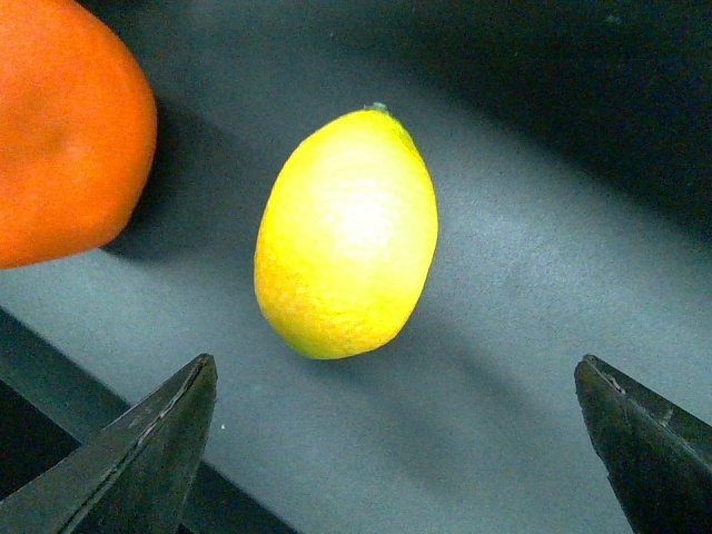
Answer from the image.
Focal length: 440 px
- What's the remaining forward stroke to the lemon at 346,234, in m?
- 0.037 metres
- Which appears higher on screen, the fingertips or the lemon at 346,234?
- the lemon at 346,234
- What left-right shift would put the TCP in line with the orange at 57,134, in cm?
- 9.4 centimetres left
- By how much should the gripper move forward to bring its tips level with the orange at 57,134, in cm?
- 5.3 centimetres
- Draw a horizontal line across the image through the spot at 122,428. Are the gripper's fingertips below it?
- no
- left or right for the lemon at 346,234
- left
